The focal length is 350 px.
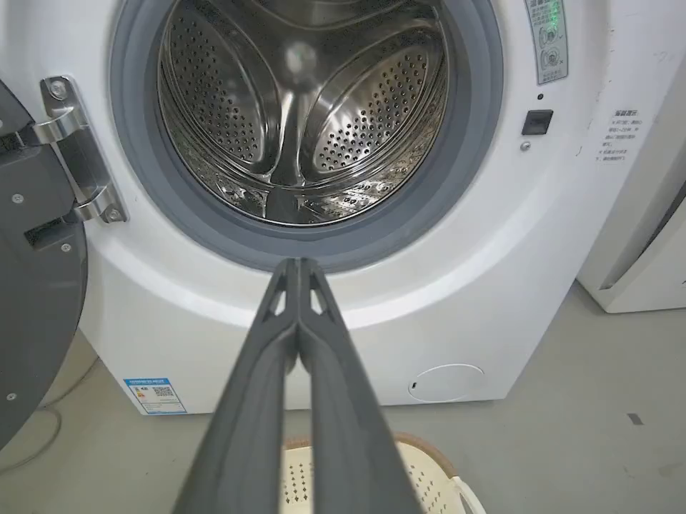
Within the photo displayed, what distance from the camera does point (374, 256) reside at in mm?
407

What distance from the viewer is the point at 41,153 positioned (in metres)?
0.25

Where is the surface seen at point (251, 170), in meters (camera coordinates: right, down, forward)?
(-0.198, -0.183, 0.727)

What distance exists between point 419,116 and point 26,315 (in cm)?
69.2

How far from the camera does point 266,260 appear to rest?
398mm

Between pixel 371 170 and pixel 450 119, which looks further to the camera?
pixel 371 170

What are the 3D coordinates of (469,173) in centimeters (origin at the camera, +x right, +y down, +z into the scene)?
(12.3, -8.2, 35.5)

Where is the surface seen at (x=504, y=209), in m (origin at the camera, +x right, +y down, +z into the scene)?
(0.169, -0.050, 0.386)

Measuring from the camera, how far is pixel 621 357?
712 millimetres

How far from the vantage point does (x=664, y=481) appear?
0.54 m

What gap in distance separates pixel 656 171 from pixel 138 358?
34.91 inches

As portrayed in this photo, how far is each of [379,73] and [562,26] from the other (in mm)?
422

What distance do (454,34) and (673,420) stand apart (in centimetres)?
72.5

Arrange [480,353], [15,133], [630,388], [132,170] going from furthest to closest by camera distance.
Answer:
[630,388] > [480,353] > [132,170] > [15,133]

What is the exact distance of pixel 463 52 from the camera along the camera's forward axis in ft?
0.95

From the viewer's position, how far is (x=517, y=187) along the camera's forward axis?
371 millimetres

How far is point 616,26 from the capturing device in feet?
0.88

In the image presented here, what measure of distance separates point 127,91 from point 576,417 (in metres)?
0.78

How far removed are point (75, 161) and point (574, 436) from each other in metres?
0.79

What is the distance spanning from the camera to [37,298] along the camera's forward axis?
28.1cm

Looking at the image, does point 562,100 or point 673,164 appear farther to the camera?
point 673,164

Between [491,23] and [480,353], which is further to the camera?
[480,353]

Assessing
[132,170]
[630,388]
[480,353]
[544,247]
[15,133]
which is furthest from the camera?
[630,388]
